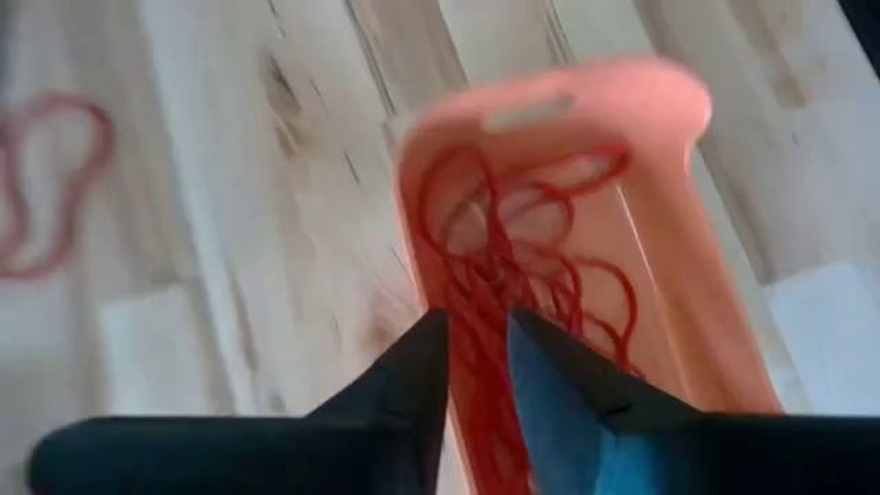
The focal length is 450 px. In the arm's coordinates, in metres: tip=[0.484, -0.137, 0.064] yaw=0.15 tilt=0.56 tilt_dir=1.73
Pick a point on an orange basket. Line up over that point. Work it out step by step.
Orange basket: at (630, 105)
Where the gripper would land: (470, 335)
Gap right in the image ≈ 0.054 m
Gap up in the image ≈ 0.077 m
Image right, in the arm's axes = (cos(yaw), sin(yaw)) = (cos(0.15), sin(0.15)) = (0.989, 0.149)
Image up, in the arm's axes = (-sin(yaw), cos(yaw)) = (-0.149, 0.989)
Move = gap right * image right + gap up * image up = 0.054 * (0.989, 0.149) + 0.077 * (-0.149, 0.989) = (0.042, 0.084) m
Goal = tip + move = (0.484, -0.137) + (0.042, 0.084) = (0.526, -0.053) m
Length of the move = sqrt(0.042^2 + 0.084^2) = 0.094 m
Lined up to begin with (within 0.02 m)? 0.094 >= 0.02, so no
